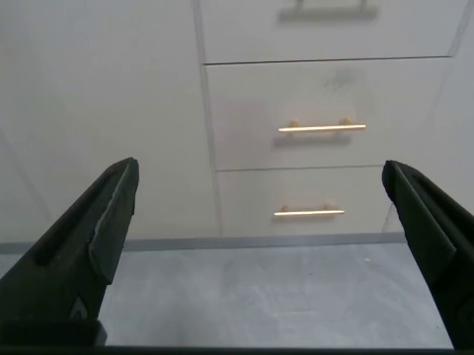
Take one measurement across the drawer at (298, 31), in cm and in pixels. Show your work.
Real size: about 40.5 cm
Edges: (203, 31), (456, 31)
Apparent size = 456 - 203 = 253 px
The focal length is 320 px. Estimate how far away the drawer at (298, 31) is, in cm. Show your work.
Distance = focal length * real size / apparent size = 320 * 40.5 / 253 = 51.2 cm
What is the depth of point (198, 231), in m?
0.840
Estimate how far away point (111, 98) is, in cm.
57.2
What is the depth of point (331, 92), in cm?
57.8
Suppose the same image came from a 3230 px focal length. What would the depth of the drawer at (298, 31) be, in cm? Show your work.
Distance = focal length * real size / apparent size = 3230 * 40.5 / 253 = 517.1 cm
